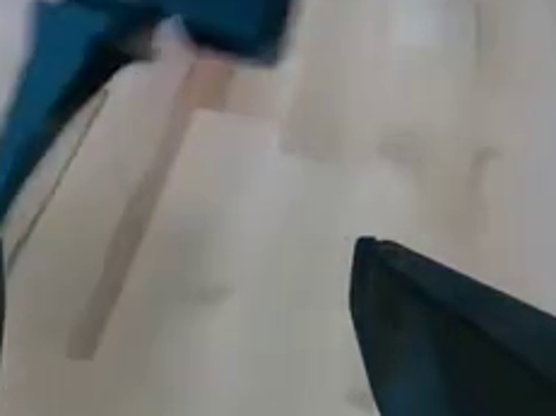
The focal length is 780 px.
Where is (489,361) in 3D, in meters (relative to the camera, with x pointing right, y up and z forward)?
(0.019, -0.014, 0.081)

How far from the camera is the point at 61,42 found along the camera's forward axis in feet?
0.703

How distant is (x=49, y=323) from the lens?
281 mm

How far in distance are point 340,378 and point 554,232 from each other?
12.8 cm

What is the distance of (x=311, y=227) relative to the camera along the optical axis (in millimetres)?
339

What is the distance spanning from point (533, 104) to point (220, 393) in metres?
0.242

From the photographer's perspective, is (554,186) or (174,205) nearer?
(174,205)

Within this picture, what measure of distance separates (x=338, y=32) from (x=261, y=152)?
12.1cm

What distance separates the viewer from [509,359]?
0.078m

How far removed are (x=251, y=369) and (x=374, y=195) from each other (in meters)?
0.110

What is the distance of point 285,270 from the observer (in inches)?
12.56

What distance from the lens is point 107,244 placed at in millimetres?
313

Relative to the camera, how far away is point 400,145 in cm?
38.7

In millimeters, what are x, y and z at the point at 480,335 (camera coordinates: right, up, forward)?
(19, -12, 82)

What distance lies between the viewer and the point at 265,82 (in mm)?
409

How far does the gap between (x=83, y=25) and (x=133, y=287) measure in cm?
12.1

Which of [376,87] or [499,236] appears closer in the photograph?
[499,236]

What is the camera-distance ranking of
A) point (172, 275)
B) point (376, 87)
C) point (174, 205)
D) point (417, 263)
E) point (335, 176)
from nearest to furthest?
point (417, 263), point (172, 275), point (174, 205), point (335, 176), point (376, 87)

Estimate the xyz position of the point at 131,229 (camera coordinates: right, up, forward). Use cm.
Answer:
(-6.1, -0.9, 32.0)

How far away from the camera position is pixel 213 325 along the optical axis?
0.966 ft

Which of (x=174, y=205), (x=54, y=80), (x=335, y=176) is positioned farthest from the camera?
(x=335, y=176)

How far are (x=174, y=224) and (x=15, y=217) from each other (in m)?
0.067
